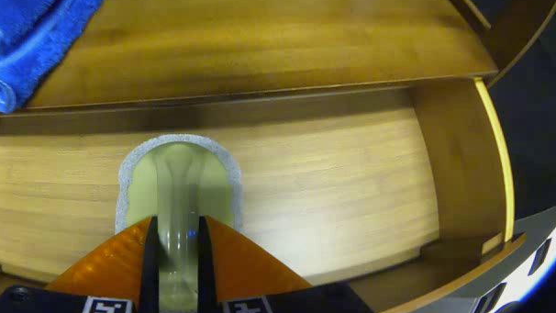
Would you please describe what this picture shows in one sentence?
A gripper with orange fingers is over an open wooden drawer, with a translucent greenish object between the fingers, a pale green pad-like shape with a grey edge behind it, and a blue fabric item at the upper left.

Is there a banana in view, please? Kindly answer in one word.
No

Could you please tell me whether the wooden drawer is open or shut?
The wooden drawer is open.

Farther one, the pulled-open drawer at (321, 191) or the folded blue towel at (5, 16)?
pulled-open drawer

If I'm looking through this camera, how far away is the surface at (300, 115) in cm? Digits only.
29.1

